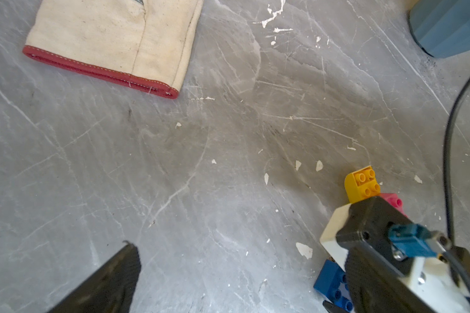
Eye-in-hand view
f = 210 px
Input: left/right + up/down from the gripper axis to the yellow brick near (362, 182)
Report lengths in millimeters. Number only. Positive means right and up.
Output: (+142, -68)
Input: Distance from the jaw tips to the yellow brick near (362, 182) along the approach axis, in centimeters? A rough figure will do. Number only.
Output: 14
